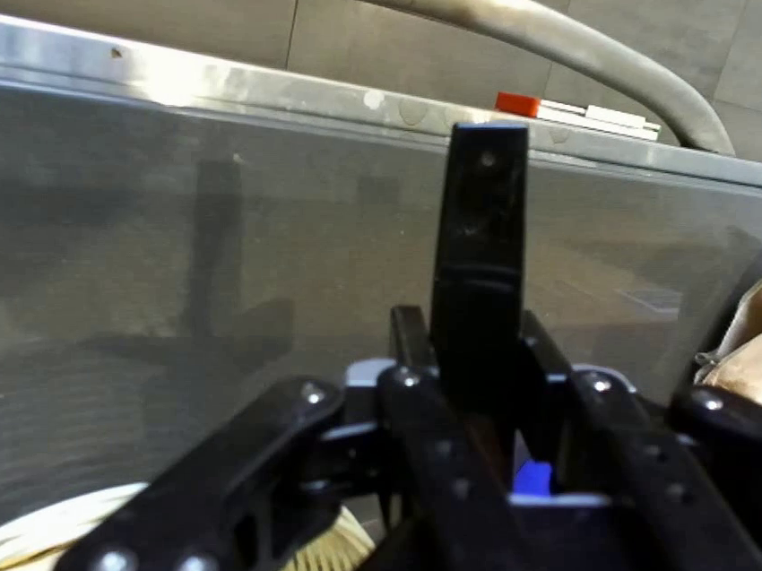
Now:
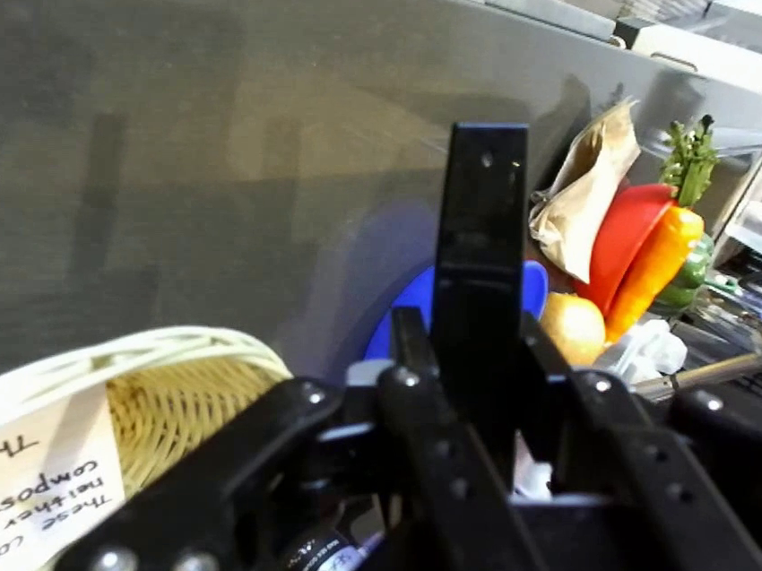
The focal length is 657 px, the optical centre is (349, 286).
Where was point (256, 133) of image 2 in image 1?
[354, 291]
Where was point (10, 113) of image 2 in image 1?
[127, 278]
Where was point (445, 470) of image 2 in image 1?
on the gripper
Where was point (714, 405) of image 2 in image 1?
on the gripper
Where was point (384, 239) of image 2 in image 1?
hidden
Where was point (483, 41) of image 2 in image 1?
[607, 200]
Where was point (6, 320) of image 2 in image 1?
[117, 451]
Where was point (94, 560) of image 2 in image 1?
on the gripper
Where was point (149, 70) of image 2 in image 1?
[247, 241]
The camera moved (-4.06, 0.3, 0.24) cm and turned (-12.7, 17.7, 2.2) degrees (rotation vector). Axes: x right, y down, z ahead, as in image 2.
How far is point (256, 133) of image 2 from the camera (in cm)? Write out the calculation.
Same point in image 1: (354, 291)
Lens distortion: small
Corrected for the turn = (354, 291) rotated by (12.7, -17.7, -2.2) degrees = (139, 143)
Disparity in x = 139 - 256 = -117 px
Pixels from centre = 139 - 349 = -210 px
Depth = (focal length × move right - pixels from centre × move ahead) / disparity = (657 × (-4.06) - (-210) × 0.24) / (-117) = (-2667.42 - (-50.4)) / (-117) = -2617.02 / (-117) = 22.4 cm
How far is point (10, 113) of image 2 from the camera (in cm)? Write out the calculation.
Same point in image 1: (127, 278)
Lens distortion: small
Corrected for the turn = (127, 278) rotated by (12.7, -17.7, -2.2) degrees = (-150, 128)
Disparity in x = -150 - 10 = -160 px
Pixels from centre = -150 - 349 = -499 px
Depth = (focal length × move right - pixels from centre × move ahead) / disparity = (657 × (-4.06) - (-499) × 0.24) / (-160) = (-2667.42 - (-119.76)) / (-160) = -2547.66 / (-160) = 15.9 cm
